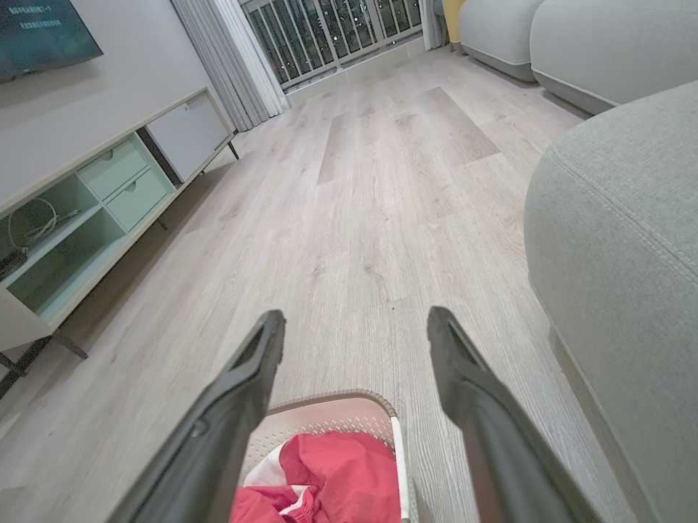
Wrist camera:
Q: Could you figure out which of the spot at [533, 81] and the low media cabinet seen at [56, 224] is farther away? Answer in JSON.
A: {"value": "spot at [533, 81]"}
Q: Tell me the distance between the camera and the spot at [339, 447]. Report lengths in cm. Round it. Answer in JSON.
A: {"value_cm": 53}
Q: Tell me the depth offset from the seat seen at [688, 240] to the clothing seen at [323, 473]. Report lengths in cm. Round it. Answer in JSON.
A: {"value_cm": 24}
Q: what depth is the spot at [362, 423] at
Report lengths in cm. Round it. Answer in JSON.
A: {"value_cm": 54}
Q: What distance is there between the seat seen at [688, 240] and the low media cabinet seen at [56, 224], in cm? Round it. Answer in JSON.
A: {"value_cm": 184}
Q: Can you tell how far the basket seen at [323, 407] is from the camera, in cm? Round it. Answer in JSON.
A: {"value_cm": 54}
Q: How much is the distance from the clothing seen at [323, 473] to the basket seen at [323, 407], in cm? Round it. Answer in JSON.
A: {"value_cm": 9}
